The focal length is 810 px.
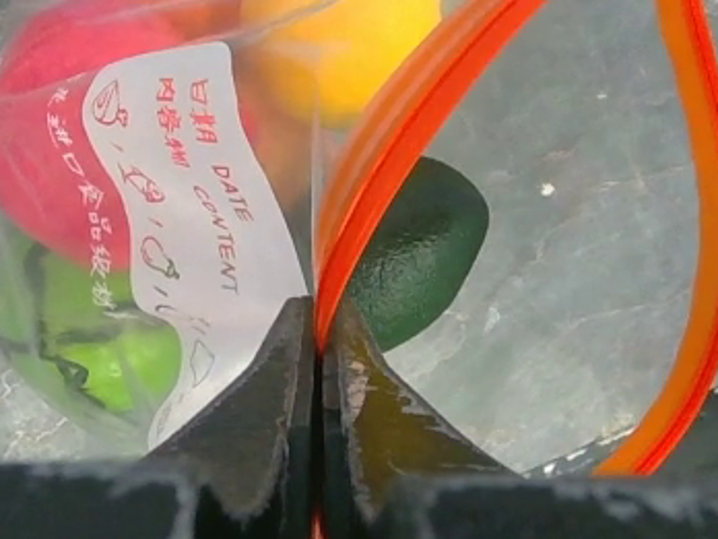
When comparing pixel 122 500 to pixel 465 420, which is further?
pixel 465 420

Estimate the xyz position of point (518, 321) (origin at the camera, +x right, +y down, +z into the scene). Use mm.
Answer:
(82, 26, 423)

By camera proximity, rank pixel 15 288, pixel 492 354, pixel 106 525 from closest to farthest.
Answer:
pixel 106 525
pixel 15 288
pixel 492 354

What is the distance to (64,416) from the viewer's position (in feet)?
1.148

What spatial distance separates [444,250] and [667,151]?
22.7 cm

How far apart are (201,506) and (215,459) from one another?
4.4 cm

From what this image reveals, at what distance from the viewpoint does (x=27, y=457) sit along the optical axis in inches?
14.00

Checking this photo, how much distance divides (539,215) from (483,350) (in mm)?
74

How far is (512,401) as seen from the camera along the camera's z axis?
0.435m

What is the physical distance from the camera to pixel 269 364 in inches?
4.31

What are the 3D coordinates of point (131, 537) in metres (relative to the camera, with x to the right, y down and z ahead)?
(-0.009, 0.011, 0.033)

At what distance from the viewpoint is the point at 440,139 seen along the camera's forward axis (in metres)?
0.383

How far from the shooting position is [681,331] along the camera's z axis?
0.462 m

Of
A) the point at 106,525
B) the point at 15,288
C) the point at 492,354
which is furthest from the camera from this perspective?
the point at 492,354

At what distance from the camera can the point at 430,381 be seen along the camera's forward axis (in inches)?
16.32

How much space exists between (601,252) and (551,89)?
0.093 metres

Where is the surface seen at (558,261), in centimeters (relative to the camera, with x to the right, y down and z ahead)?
(10.3, -0.5, 42.2)

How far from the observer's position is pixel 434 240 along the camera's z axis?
251 millimetres

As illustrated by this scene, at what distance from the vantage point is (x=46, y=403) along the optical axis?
1.152 ft

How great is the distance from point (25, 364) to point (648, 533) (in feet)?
1.108

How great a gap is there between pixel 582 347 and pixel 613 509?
423mm
